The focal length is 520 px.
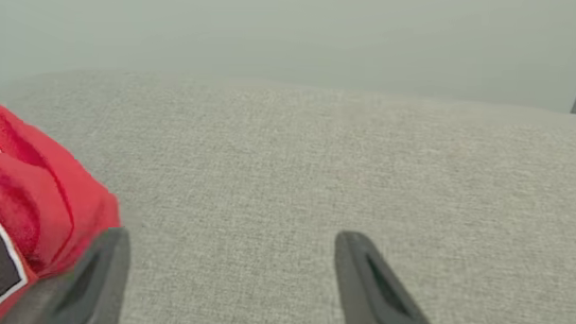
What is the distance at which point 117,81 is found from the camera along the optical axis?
0.431 meters

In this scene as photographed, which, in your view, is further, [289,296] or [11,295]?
[289,296]

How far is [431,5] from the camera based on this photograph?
2.279 ft

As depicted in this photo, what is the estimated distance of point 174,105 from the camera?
38.6 centimetres

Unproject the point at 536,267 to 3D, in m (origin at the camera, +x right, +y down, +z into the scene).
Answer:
(0.115, 0.050, 0.255)

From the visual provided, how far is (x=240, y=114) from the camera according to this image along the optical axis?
37.7cm

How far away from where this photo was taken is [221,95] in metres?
0.413

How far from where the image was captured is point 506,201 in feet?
0.987

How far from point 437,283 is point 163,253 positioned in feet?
0.412

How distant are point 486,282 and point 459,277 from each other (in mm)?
11

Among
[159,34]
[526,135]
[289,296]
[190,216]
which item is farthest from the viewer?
[159,34]

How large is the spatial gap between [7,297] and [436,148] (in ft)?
0.884

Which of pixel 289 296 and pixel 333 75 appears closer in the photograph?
pixel 289 296

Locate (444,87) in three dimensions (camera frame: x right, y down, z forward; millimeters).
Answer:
(205, -96, 740)

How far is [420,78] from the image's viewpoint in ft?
2.425

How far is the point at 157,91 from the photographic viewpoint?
41.0 centimetres

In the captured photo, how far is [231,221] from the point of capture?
263 mm

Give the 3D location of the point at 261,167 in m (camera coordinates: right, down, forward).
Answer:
(-0.016, 0.004, 0.311)

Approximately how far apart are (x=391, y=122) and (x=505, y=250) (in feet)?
0.468

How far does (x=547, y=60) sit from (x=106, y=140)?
59.8cm

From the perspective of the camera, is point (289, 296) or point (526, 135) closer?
point (289, 296)

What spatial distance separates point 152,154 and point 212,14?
44.7cm

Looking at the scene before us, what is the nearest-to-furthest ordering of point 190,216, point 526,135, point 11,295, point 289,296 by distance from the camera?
point 11,295, point 289,296, point 190,216, point 526,135
